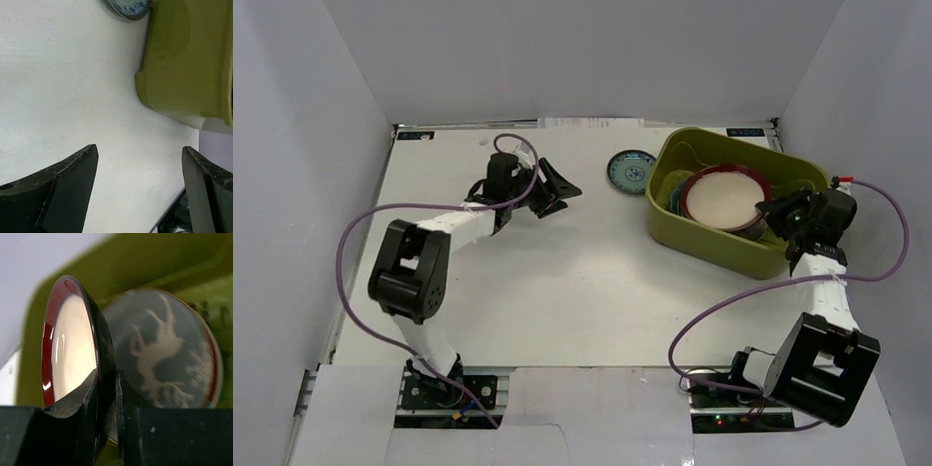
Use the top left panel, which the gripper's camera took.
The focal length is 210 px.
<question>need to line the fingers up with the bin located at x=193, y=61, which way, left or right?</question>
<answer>Right.</answer>
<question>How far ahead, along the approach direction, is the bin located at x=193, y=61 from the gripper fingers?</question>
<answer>196 mm.</answer>
